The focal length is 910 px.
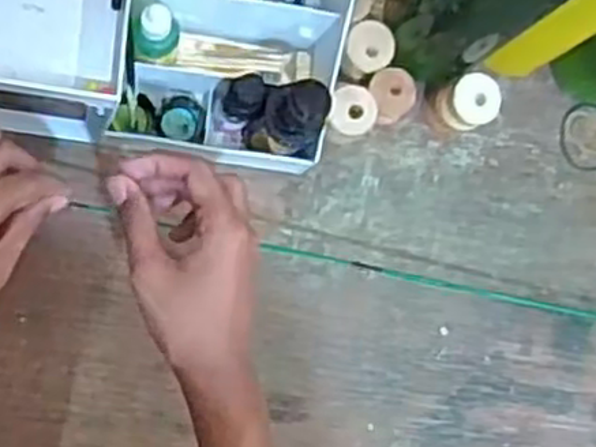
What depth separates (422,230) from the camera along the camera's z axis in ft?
2.211

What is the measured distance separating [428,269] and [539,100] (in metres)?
0.148

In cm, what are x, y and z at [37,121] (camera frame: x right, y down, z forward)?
(-17.2, -6.7, 59.5)

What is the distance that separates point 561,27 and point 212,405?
364 millimetres

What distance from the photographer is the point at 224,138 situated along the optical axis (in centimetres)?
62.0

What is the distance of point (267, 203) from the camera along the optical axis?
63.5 cm

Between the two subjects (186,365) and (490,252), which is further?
(490,252)

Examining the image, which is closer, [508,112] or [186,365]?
[186,365]

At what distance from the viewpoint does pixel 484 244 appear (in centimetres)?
68.6

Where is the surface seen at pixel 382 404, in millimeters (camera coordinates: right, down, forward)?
(56, 126, 642)

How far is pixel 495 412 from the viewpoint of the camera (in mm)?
668

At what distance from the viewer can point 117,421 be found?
1.909ft

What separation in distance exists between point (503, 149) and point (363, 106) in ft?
0.432

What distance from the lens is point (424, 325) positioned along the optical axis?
66.0 centimetres

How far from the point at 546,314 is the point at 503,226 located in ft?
0.223

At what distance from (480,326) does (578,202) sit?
0.121 meters

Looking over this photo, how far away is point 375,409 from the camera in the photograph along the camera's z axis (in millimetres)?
640

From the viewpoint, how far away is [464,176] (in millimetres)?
690

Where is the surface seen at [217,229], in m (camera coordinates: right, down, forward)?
(-0.044, 0.004, 0.487)

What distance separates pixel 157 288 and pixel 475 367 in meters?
0.281
